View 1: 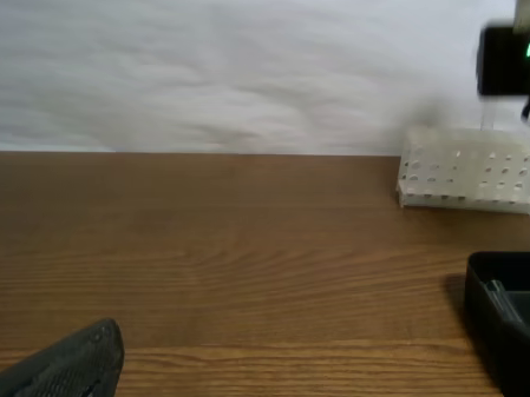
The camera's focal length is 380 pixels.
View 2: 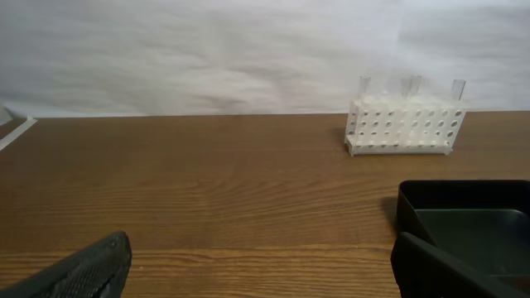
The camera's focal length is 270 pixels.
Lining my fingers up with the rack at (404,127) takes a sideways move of 238 mm right.
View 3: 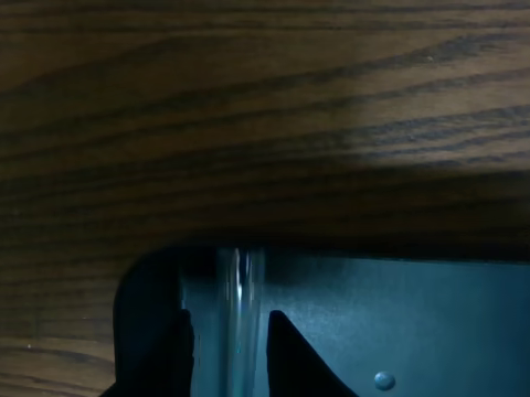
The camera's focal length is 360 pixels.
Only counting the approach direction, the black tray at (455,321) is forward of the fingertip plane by 31 mm.
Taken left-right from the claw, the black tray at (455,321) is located 85 mm right.
